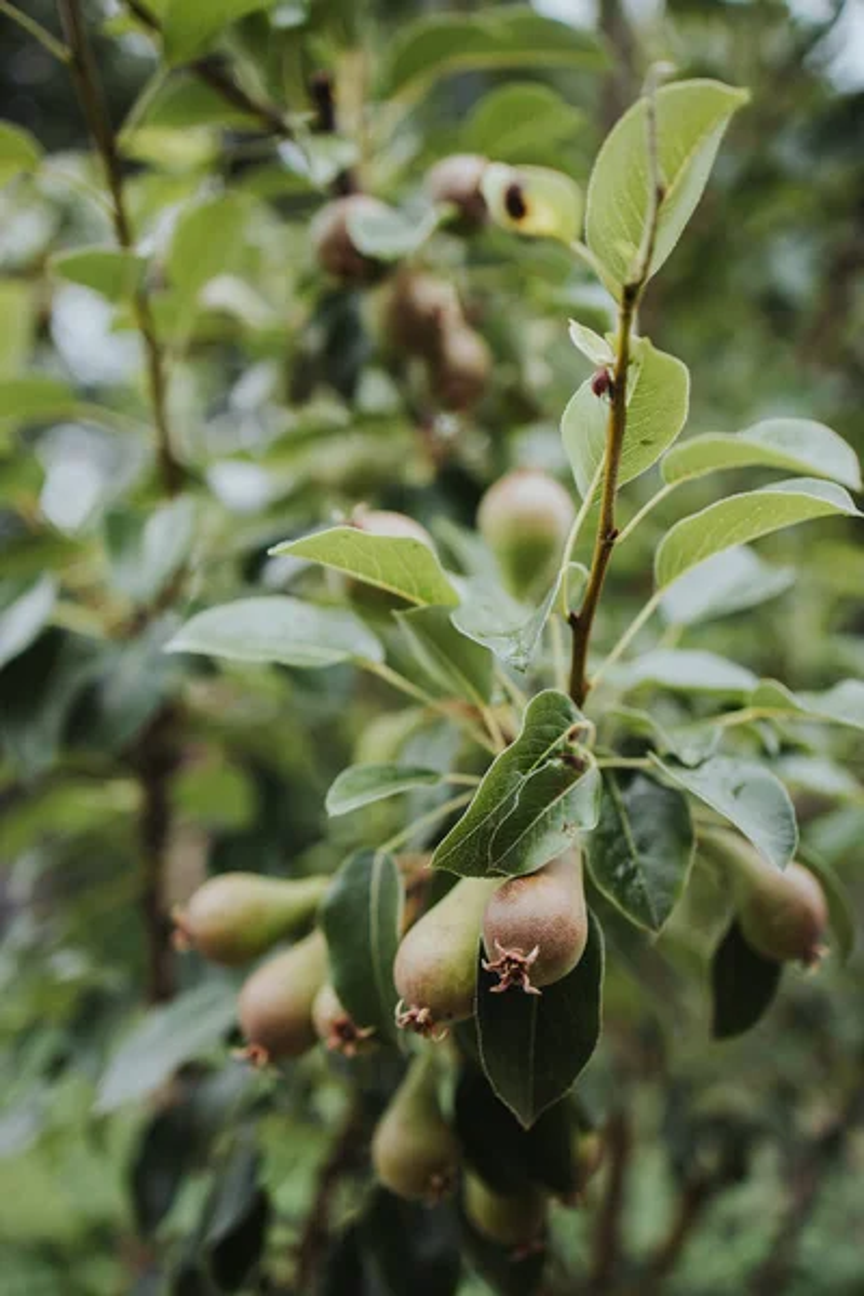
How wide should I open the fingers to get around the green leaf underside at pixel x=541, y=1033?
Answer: Roughly 3.2 cm.
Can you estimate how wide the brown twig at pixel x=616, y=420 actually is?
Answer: Roughly 0.4 cm.
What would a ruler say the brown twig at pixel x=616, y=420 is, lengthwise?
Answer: Roughly 15.4 cm.
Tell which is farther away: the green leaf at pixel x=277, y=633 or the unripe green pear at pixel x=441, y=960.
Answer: The green leaf.
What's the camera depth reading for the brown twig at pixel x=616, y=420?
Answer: Roughly 38.1 cm.
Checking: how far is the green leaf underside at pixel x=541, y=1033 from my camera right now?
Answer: Roughly 40.3 cm.
